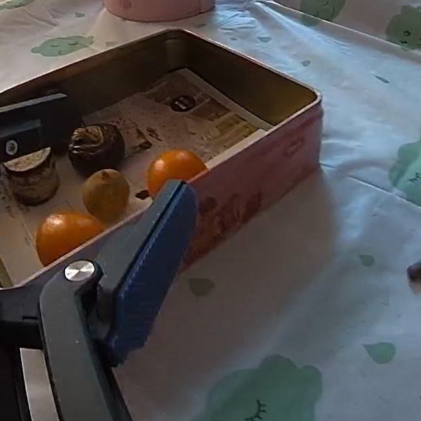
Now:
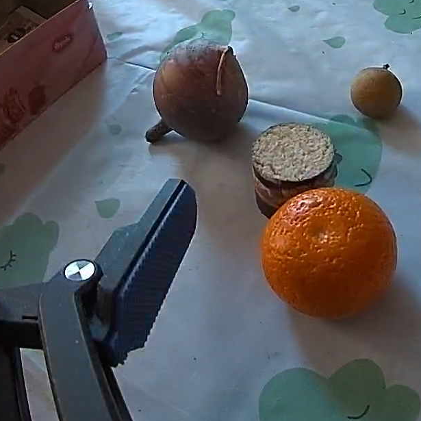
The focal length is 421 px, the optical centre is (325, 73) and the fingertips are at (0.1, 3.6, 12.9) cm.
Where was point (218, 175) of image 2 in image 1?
out of view
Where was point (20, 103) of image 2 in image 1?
[236, 211]
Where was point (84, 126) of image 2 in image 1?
[321, 251]
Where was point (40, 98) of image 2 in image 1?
[255, 205]
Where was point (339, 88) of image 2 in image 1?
out of view
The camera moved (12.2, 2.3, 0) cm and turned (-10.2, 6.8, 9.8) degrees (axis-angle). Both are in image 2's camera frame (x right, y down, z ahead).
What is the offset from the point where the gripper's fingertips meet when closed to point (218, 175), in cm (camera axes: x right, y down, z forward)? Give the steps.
Same point in image 1: out of view, so can't triangulate
Estimated depth ~ 18.6 cm
Right of the camera ~ -4.9 cm
Down from the camera ~ 4.7 cm
From the fingertips = (right, down, depth) - fingertips = (-4.9, 4.7, 18.6) - (0.1, 3.6, 12.9) = (-5.0, 1.1, 5.7) cm
Is that point where the fingertips would close? no
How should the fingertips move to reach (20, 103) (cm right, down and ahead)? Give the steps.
Same point in image 1: (236, 211)
Lens distortion: too large to triangulate
Estimated depth ~ 20.0 cm
Right of the camera ~ -18.0 cm
Down from the camera ~ 1.8 cm
From the fingertips = (right, down, depth) - fingertips = (-18.0, 1.8, 20.0) - (0.1, 3.6, 12.9) = (-18.1, -1.8, 7.1) cm
Is that point where the fingertips would close? no
